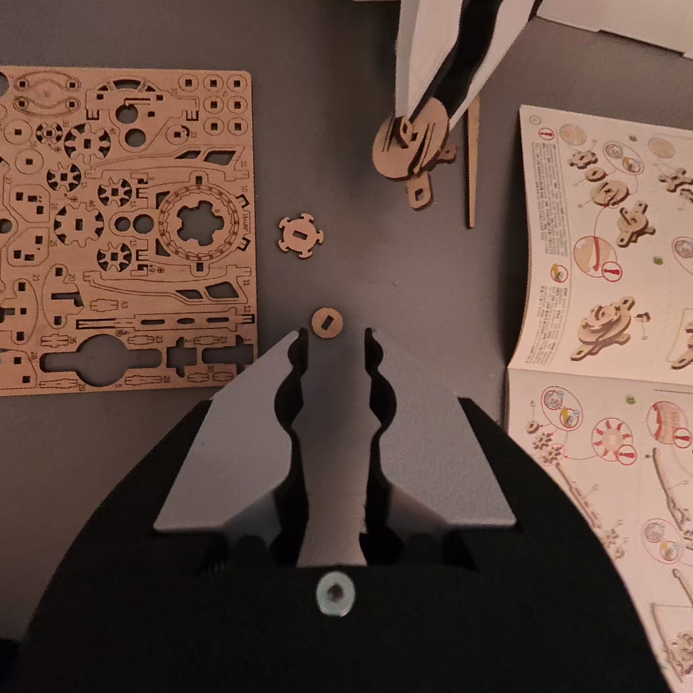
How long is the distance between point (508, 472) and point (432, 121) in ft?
0.405

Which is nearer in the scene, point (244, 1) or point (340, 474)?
point (340, 474)

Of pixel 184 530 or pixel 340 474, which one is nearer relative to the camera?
pixel 184 530

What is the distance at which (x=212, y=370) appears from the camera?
0.531 ft

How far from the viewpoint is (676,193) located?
186 millimetres

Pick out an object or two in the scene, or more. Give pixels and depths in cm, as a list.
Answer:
- laser-cut wooden parts sheet [93, 228]: 16.6 cm
- sub-assembly [411, 150]: 13.2 cm
- instruction sheet [616, 349]: 17.1 cm
- small round disc [326, 321]: 17.2 cm
- thin wooden stick [471, 163]: 18.6 cm

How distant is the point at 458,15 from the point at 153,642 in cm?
18.1

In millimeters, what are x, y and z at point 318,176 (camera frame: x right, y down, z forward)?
(-15, -89, 182)

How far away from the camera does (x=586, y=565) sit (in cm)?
5.6

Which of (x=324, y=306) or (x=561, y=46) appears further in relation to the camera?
(x=561, y=46)

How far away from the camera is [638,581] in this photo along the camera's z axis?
0.166 metres

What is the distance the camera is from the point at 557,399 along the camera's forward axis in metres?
0.174

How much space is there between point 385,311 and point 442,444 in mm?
105

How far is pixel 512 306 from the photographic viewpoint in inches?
7.15

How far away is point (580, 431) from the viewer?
173 mm

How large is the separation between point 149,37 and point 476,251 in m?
0.207

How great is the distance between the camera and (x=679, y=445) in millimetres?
175

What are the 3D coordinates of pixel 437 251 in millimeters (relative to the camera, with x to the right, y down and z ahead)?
(48, -50, 182)
